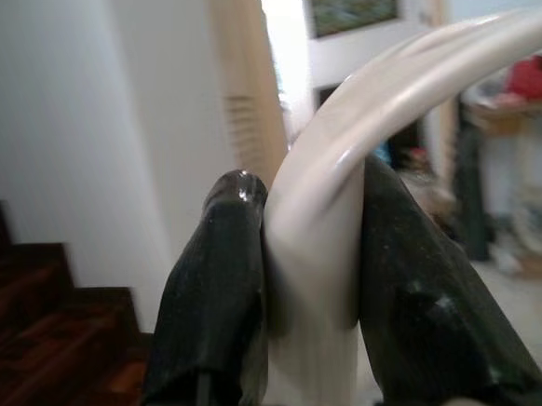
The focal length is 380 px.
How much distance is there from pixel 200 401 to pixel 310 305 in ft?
0.105

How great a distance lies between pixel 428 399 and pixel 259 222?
2.29 inches

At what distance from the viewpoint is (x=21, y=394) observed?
32.50 inches

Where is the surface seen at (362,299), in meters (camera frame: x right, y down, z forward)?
(0.017, 0.018, 0.069)

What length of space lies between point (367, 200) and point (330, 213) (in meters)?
0.011

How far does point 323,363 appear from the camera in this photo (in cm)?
7.9

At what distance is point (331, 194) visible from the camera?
0.198ft

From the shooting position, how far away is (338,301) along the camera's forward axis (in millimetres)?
72

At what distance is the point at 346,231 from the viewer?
65 millimetres

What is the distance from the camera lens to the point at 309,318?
0.073 meters

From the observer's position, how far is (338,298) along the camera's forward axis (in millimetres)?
72

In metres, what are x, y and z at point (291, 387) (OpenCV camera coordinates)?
(0.005, 0.040, 0.082)

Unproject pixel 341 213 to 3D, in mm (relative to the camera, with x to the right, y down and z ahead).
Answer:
(12, 2, 62)

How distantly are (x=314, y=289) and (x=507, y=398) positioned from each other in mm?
46

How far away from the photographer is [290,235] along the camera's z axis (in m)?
0.065

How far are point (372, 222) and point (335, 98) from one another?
2.3 centimetres

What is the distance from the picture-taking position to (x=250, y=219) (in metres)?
0.068
